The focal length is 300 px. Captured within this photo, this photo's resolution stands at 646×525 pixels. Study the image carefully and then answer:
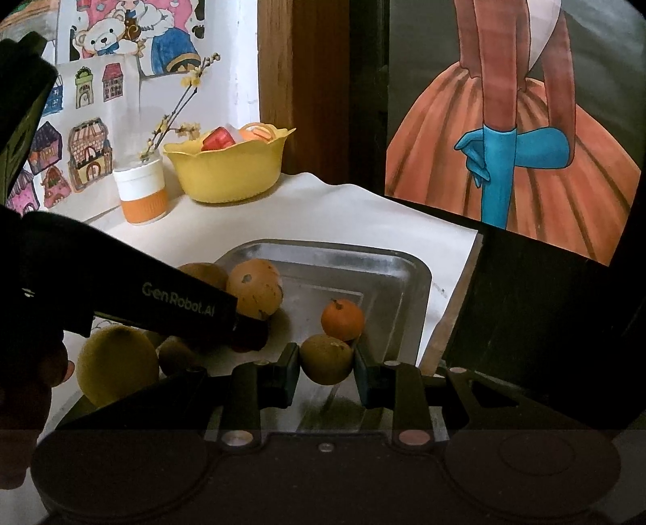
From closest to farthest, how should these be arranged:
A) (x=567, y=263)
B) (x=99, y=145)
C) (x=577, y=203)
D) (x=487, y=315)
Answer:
(x=99, y=145), (x=577, y=203), (x=567, y=263), (x=487, y=315)

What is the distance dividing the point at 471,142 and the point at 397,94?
0.19m

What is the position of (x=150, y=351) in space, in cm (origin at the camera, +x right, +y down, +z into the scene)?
(-10.9, 4.6, 16.0)

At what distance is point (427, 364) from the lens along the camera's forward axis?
0.20 m

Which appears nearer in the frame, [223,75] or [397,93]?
[223,75]

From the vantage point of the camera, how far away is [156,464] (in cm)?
4.2

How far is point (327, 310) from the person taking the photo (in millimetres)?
203

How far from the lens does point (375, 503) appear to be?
0.04 metres

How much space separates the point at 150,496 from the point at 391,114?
70.5 cm

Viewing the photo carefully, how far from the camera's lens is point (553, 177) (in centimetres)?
46.2

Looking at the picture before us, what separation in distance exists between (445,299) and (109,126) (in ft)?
1.69

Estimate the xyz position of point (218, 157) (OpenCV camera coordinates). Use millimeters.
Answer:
(-143, -160, 361)

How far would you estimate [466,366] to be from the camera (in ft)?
2.72

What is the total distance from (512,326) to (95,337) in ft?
2.75

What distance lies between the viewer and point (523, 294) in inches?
24.66

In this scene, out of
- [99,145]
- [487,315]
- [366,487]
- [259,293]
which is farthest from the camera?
[487,315]

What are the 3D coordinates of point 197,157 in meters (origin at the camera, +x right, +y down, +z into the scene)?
(-0.172, -0.161, 0.357)

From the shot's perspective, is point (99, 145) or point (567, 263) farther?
point (567, 263)

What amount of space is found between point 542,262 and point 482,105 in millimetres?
372

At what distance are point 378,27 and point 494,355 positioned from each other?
2.950ft

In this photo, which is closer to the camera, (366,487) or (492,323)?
(366,487)

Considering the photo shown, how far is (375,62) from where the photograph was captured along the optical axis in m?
0.54

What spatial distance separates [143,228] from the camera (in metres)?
0.39
